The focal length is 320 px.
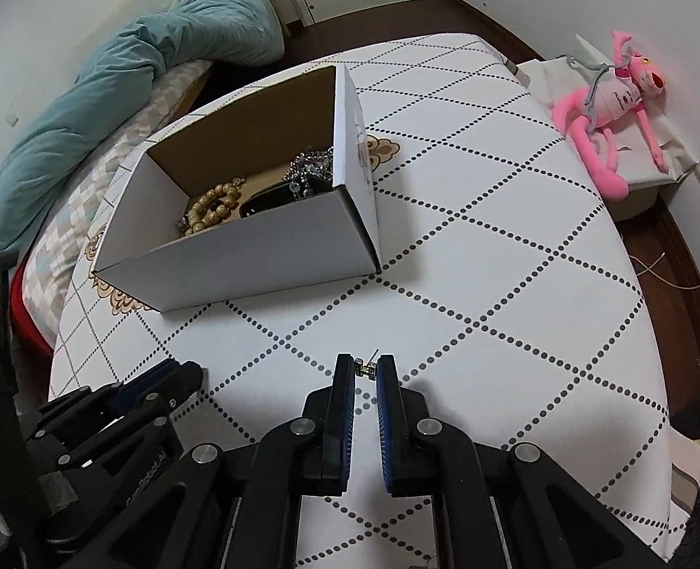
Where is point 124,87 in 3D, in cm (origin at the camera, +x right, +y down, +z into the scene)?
(-45.5, -38.7, 41.8)

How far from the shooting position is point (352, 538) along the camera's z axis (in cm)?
12.1

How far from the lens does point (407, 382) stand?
0.15m

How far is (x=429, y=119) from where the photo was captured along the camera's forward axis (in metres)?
0.22

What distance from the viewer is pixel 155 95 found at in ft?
1.77

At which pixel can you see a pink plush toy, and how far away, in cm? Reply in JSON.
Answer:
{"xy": [610, 108], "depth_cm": 40.5}

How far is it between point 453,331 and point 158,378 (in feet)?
0.57

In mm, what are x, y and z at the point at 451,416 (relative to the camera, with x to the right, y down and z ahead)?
(47, 62, 135)

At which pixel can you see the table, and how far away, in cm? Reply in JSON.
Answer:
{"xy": [496, 268], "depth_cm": 15.8}

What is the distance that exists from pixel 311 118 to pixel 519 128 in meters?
0.16

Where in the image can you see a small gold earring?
[367, 369]

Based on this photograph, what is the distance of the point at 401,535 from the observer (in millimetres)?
116

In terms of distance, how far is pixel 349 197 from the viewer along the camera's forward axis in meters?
0.12

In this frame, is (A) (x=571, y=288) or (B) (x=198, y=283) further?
(B) (x=198, y=283)

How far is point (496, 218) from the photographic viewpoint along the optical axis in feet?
0.56

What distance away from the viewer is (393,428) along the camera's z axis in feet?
0.25

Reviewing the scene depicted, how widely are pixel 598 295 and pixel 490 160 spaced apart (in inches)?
4.46

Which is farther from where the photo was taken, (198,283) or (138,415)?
(198,283)

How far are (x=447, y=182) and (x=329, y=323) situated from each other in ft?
0.38

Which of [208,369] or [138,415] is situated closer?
[138,415]
